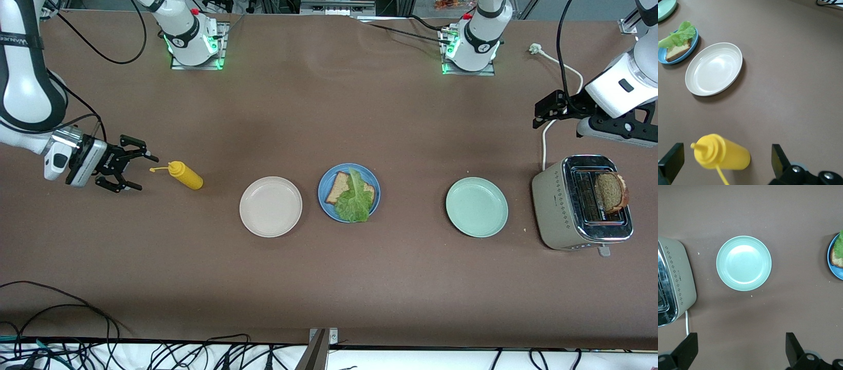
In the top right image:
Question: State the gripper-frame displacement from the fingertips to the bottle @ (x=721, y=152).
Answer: You'd move 13 mm left, 27 mm down and 39 mm forward.

